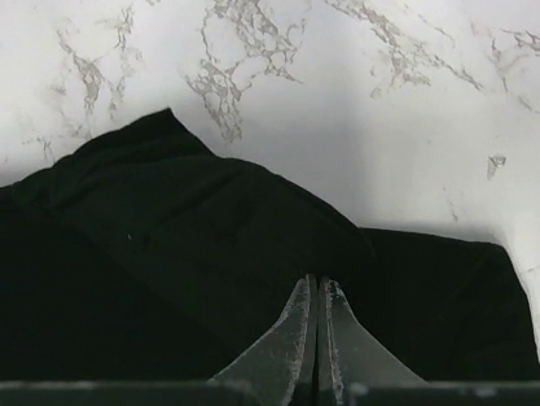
Is it point (525,267) or point (336,334) that's closer to the camera?
=> Point (336,334)
Estimate the distance from the camera to point (501,153). Roughly is fine.
=> Approximately 0.27 m
What's the camera depth reading for point (440,243)? Roughly is fine.
=> Approximately 0.26 m
How much is the distance from point (501,153) to point (525,267)? Roughly is fine.
=> Approximately 0.06 m
